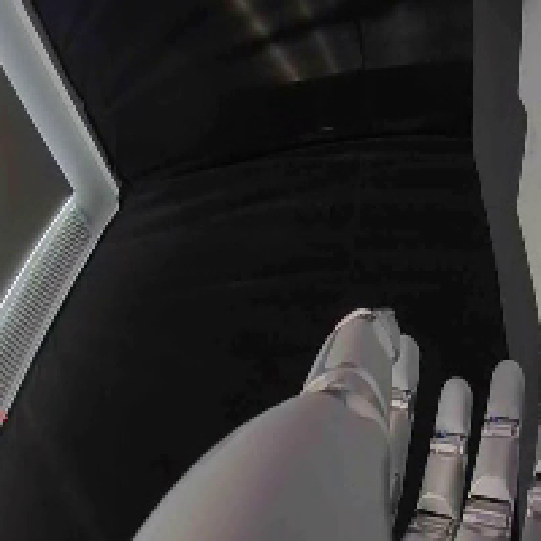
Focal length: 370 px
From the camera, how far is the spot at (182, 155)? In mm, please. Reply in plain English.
Approximately 1475 mm.
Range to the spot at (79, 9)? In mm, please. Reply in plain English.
Roughly 1192 mm.
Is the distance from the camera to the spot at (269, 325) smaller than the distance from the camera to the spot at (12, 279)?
yes
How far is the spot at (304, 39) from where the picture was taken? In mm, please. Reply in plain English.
Roughly 1052 mm.
